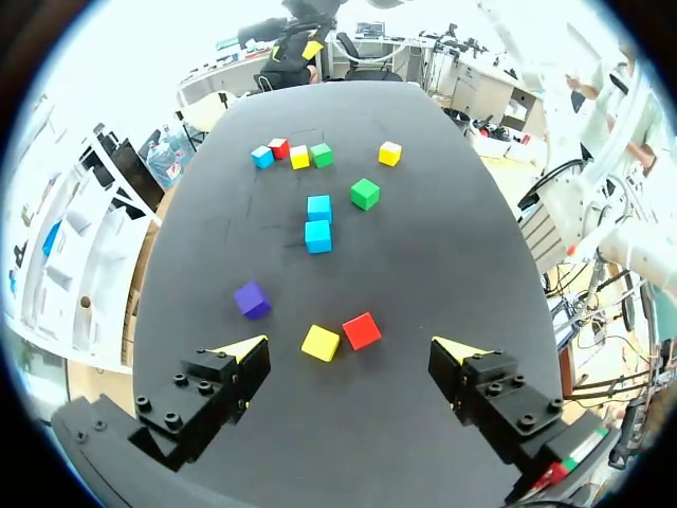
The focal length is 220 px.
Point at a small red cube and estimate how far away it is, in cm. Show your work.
Location: (363, 332)
Edges: (348, 338), (376, 324)
Size in pixels = √((376 - 348)² + (338 - 324)²) = 31 px
Physical size ≈ 3.2 cm
Distance = focal length × physical size / size in pixels = 220 × 3.2 / 31 = 22.7 cm
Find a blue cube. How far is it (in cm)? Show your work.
Location: (318, 233)
Edges: (316, 220), (319, 252)
Size in pixels = √((319 - 316)² + (252 - 220)²) = 32 px
Physical size ≈ 4.1 cm
Distance = focal length × physical size / size in pixels = 220 × 4.1 / 32 = 28.2 cm
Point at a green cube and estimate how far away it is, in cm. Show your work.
Location: (365, 193)
Edges: (355, 204), (374, 184)
Size in pixels = √((374 - 355)² + (204 - 184)²) = 28 px
Physical size ≈ 4.0 cm
Distance = focal length × physical size / size in pixels = 220 × 4.0 / 28 = 31.4 cm
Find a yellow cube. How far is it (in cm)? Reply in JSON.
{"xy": [321, 343], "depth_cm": 21.3}
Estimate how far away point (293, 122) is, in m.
0.46
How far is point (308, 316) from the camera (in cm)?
25.5
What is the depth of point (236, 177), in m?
0.37
